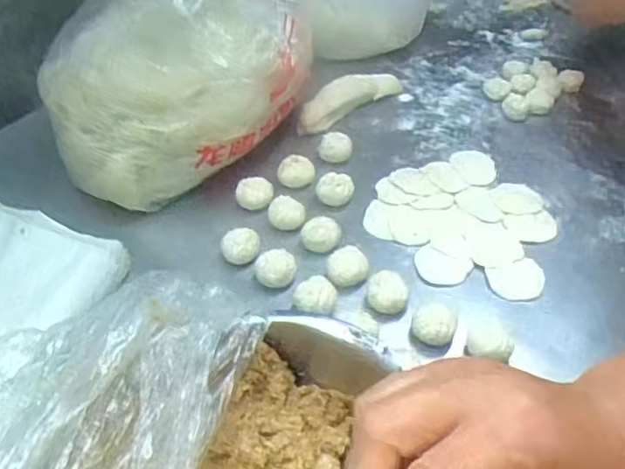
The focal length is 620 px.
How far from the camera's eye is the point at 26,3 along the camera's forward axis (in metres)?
0.81

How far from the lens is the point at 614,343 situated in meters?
0.59

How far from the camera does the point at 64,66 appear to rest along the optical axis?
66.1 centimetres

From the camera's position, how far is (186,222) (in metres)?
0.71

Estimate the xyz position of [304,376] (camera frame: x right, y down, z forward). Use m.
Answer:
(-0.007, 0.119, 0.521)

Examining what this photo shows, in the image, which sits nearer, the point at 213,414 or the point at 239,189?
the point at 213,414

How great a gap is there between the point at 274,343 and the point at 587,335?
1.015 ft

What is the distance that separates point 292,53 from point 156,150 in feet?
0.59

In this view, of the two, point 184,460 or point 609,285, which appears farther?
point 609,285

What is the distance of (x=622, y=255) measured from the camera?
26.66 inches

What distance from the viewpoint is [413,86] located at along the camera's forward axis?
0.90 metres

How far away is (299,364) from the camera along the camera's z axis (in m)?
0.52

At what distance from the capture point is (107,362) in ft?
1.39

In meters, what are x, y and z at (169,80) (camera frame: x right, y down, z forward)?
(-0.146, -0.157, 0.635)

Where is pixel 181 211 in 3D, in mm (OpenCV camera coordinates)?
(-151, -27, 717)

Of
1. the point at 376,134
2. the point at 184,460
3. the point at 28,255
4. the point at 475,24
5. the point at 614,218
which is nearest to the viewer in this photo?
the point at 184,460

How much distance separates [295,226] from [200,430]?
0.32 meters

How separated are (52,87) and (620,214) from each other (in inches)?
25.60

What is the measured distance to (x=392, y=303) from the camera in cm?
61.6

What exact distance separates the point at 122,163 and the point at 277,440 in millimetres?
353

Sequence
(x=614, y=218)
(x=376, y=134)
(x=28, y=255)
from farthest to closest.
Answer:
(x=376, y=134), (x=614, y=218), (x=28, y=255)

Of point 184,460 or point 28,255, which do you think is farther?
point 28,255

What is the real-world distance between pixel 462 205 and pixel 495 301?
0.14 meters
